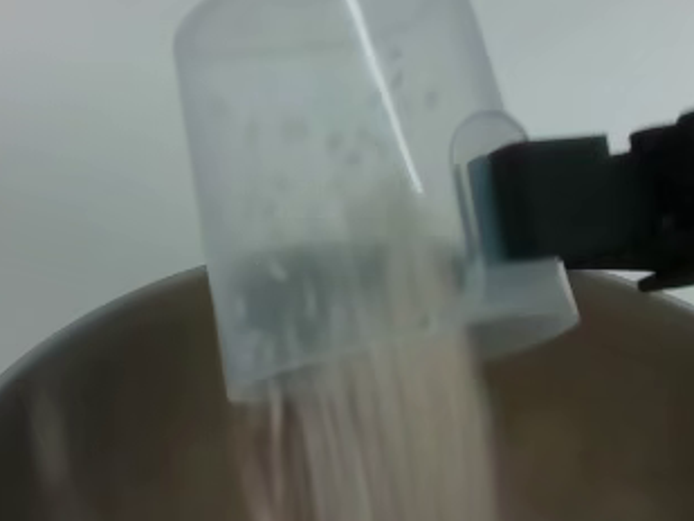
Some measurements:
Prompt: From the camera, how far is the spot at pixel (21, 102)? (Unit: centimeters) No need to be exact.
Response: 56 centimeters.

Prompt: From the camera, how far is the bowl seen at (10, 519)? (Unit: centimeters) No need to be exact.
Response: 30 centimeters.

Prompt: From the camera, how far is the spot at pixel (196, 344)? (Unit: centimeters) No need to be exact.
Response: 34 centimeters.

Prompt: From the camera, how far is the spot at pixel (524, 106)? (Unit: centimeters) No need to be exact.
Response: 56 centimeters.

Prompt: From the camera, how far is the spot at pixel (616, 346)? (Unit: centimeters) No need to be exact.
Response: 35 centimeters.

